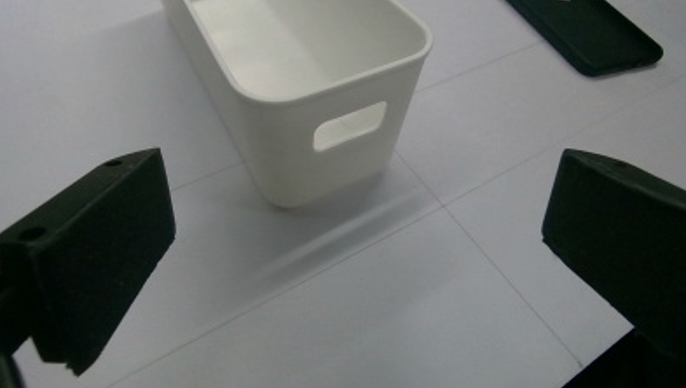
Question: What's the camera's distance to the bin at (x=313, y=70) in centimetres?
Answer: 30.0

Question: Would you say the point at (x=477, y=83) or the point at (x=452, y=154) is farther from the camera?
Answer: point at (x=477, y=83)

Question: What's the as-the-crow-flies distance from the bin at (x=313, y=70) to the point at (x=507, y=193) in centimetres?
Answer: 17.0

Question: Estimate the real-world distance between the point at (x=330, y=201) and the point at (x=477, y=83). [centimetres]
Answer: 16.4

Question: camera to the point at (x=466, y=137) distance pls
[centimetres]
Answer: 27.1

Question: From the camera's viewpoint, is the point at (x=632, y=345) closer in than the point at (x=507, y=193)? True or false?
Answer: true

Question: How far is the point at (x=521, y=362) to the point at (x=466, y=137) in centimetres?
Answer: 14.9

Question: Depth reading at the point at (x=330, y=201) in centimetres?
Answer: 23.5

